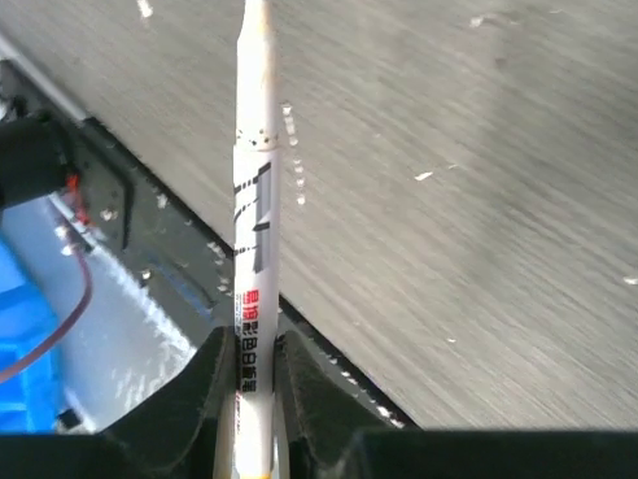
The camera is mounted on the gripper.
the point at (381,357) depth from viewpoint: 28 cm
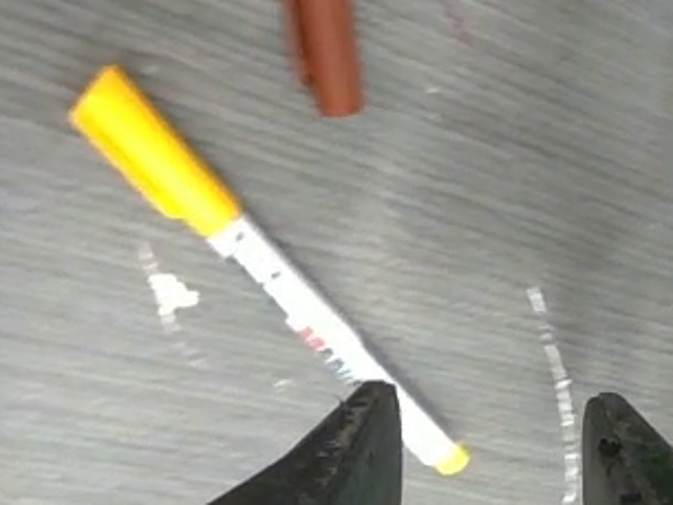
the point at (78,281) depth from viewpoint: 23 cm
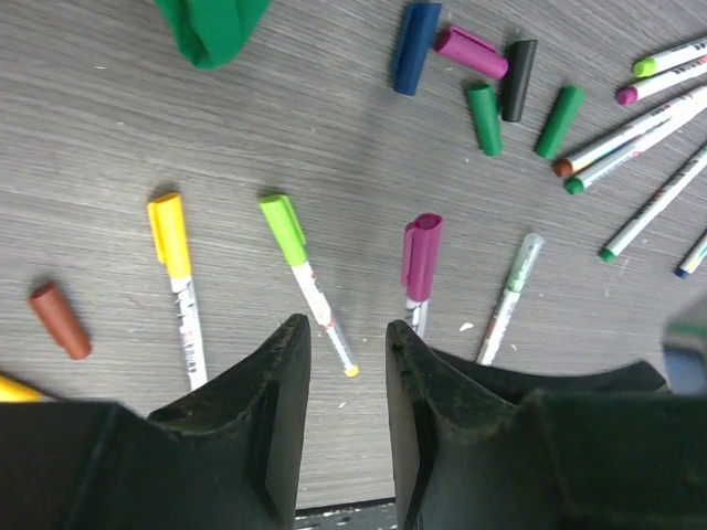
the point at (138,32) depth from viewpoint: 18 cm
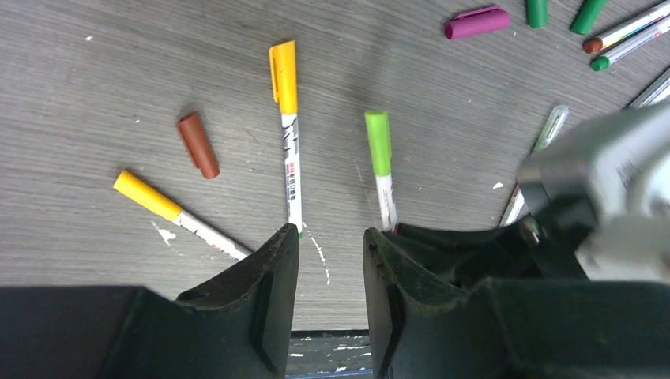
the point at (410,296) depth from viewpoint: 7 cm
